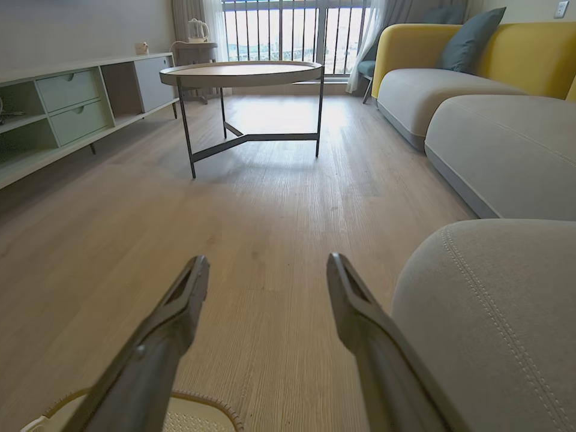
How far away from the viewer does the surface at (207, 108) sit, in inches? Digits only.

106.9

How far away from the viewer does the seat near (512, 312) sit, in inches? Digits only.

12.0

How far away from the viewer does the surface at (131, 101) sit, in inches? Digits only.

74.7

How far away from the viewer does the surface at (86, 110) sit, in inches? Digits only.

57.8

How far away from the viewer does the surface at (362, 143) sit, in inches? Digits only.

72.1

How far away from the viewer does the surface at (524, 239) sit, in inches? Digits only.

15.4

